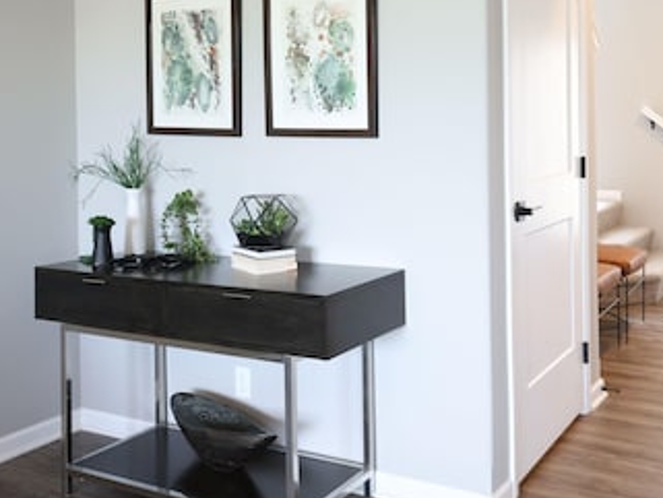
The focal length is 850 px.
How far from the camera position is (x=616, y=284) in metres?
4.67

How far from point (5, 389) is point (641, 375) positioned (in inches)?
115

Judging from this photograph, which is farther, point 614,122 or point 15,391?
point 614,122

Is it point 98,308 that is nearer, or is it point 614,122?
point 98,308

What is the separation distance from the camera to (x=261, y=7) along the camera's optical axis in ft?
9.89

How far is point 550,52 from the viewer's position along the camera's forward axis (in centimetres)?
318

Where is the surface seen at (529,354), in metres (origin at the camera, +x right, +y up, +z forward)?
(0.72, -0.38, 3.05)

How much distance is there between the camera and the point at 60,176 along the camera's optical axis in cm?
358

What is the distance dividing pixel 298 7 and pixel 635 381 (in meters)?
2.49

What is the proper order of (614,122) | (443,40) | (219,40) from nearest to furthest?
1. (443,40)
2. (219,40)
3. (614,122)

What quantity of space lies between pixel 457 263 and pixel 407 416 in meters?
0.55

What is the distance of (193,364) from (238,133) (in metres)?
0.92

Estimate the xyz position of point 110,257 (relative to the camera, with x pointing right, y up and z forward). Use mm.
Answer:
(-762, -25, 3049)

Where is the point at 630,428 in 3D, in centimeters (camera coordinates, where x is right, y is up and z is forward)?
(125, -75, 348)

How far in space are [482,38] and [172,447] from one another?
1843 millimetres

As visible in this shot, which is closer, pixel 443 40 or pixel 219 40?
pixel 443 40

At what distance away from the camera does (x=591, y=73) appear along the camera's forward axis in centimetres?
377

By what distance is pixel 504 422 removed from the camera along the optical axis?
2812 mm

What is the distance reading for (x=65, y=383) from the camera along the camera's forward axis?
9.96 ft

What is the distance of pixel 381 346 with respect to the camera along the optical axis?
2.88 meters

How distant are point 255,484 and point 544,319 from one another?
122 cm

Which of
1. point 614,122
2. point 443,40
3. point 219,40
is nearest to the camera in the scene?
point 443,40

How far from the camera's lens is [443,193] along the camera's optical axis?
2.70 meters
